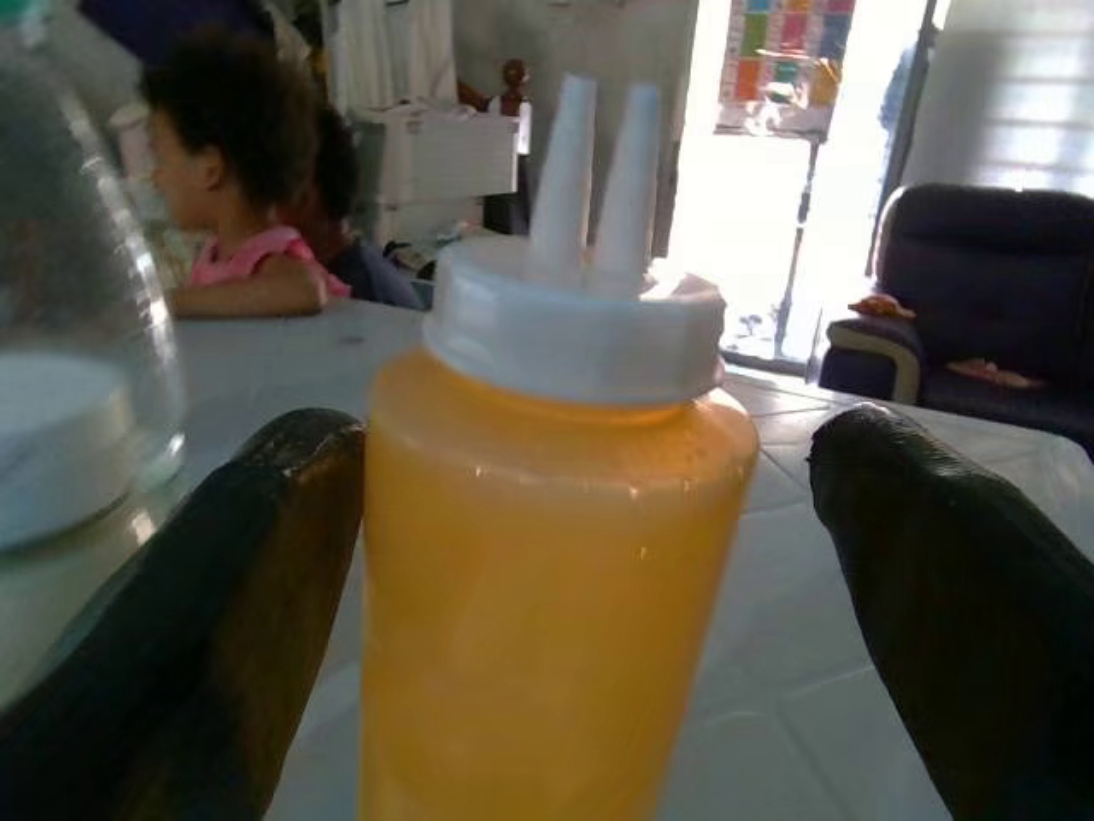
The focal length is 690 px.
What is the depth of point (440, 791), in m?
0.090
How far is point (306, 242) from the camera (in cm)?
95.2
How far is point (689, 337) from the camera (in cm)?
6.7
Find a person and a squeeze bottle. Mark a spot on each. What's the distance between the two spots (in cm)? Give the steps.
Person: pixel (224, 189), depth ~ 86.5 cm
Squeeze bottle: pixel (547, 565), depth ~ 7.5 cm
Difference across the image ~ 49.5 cm
Depth difference = 86.5 - 7.5 = 79.0 cm
Total distance = sqrt(difference across the image**2 + depth difference**2) = sqrt(49.5**2 + 79.0**2) = 93.2 cm
